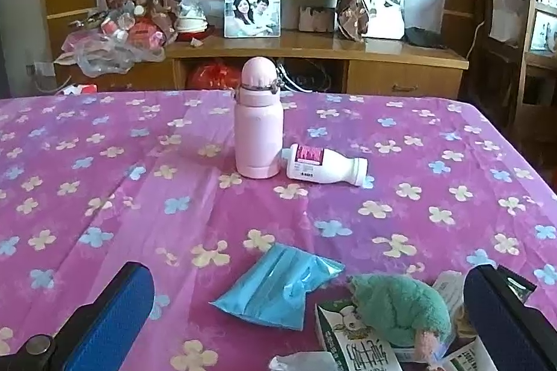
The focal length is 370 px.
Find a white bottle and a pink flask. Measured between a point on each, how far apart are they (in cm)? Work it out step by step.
White bottle: pixel (326, 165), depth ≈ 50.2 cm
Pink flask: pixel (259, 126), depth ≈ 49.0 cm
Offset in the image plane ≈ 10.3 cm
Depth offset = 50.2 − 49.0 = 1.2 cm
Straight-line distance = √(offset in the image plane² + depth offset²) = √(10.3² + 1.2²) = 10.4 cm
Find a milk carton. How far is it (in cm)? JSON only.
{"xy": [365, 367], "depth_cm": 24.5}
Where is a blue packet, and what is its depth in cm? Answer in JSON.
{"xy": [275, 294], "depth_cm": 31.9}
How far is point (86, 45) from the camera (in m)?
1.24
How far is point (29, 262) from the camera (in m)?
0.34
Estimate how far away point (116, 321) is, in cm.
8.4
